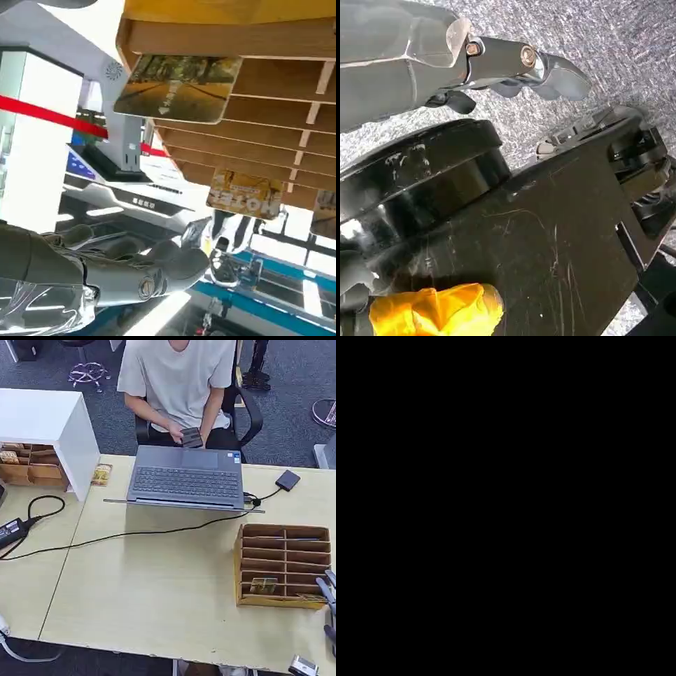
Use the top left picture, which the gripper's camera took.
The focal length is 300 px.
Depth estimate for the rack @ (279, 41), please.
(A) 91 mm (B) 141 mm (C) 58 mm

B

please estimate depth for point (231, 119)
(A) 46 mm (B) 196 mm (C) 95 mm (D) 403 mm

B

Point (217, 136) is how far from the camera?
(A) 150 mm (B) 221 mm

B

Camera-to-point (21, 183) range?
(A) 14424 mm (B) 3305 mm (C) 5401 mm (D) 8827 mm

B

